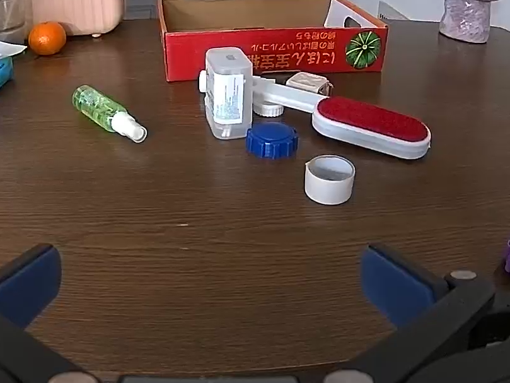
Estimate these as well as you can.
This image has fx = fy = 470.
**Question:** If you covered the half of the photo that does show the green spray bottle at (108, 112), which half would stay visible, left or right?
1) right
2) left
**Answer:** 1)

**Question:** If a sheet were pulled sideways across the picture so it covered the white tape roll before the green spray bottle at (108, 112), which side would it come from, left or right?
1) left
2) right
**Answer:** 2)

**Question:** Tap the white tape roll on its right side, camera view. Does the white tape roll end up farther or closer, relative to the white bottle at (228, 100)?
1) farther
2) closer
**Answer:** 2)

